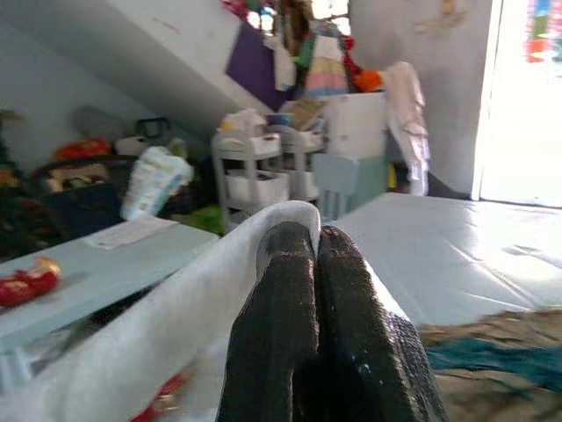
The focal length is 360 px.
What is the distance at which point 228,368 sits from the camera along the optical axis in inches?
2.42

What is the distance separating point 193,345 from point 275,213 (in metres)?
0.045

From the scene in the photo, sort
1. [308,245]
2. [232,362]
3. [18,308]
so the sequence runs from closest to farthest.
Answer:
1. [232,362]
2. [308,245]
3. [18,308]

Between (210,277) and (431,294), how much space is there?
0.344m

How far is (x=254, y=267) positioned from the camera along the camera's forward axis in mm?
99

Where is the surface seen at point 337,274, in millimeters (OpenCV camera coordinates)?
(11, 13, 71)

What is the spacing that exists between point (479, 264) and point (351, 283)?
1.472ft

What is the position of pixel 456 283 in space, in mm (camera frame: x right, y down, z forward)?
(198, 84, 404)

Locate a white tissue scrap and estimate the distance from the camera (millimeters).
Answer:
(219, 290), 101 millimeters

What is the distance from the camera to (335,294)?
66 millimetres

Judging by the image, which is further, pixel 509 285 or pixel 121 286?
pixel 121 286

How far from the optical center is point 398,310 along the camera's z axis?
0.067 metres

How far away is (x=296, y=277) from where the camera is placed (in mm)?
68

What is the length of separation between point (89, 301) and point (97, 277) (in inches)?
4.72

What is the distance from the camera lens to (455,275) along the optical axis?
422mm

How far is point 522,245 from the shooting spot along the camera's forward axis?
1.616 ft

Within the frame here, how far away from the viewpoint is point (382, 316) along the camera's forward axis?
0.202 feet

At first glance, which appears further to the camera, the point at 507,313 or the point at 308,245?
the point at 507,313
